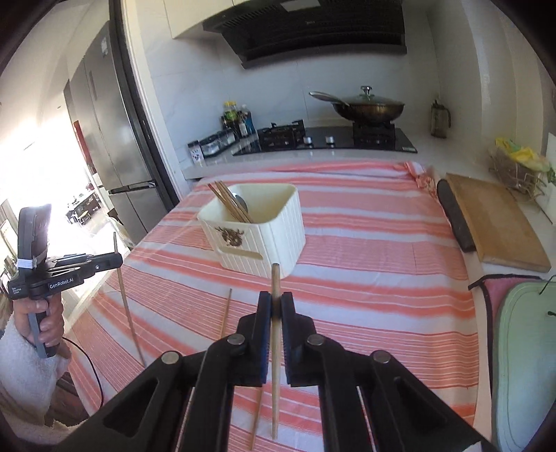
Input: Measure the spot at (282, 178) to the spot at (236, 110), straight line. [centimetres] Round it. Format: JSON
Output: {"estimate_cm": 76}
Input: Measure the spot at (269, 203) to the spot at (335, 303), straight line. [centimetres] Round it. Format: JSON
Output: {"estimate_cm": 23}
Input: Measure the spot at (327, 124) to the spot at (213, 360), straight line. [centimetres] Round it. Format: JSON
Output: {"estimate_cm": 127}
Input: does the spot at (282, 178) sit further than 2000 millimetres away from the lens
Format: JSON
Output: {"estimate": false}
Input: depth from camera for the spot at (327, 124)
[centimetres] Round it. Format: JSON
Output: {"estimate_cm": 107}
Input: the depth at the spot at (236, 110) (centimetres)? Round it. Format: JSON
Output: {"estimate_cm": 111}
